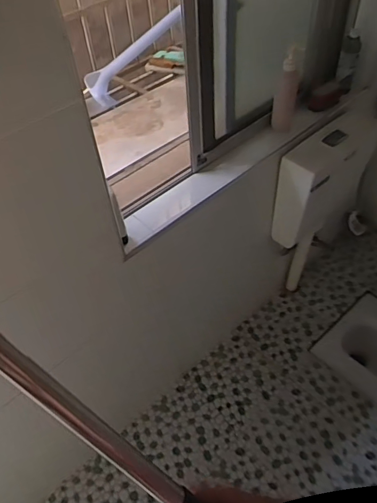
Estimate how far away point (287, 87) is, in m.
1.195
